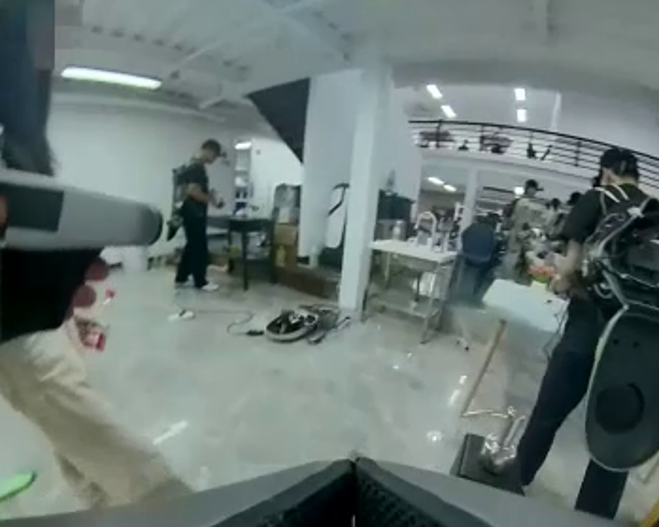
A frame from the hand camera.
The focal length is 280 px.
In camera coordinates, point (471, 350) has a depth of 8 feet.
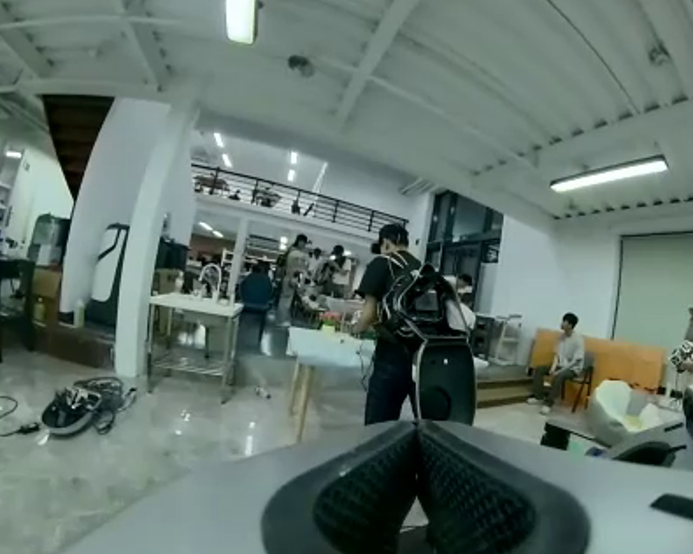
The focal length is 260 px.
In camera coordinates, point (616, 386) has a depth of 6 feet.
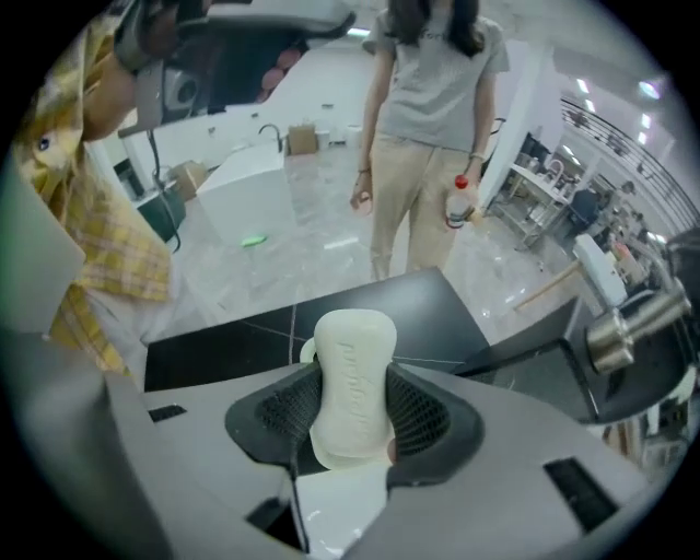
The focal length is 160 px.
In camera coordinates, point (281, 249) has a depth of 4 feet.
